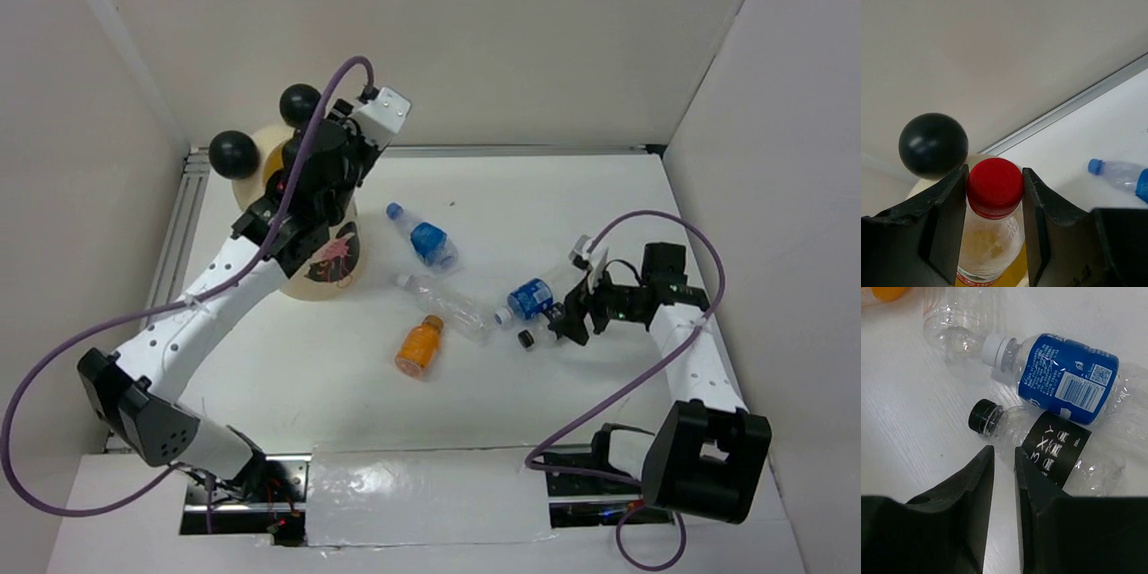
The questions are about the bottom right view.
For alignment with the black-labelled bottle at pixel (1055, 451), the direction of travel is right.
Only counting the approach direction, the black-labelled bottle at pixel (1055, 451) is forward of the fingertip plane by 2.9 centimeters.
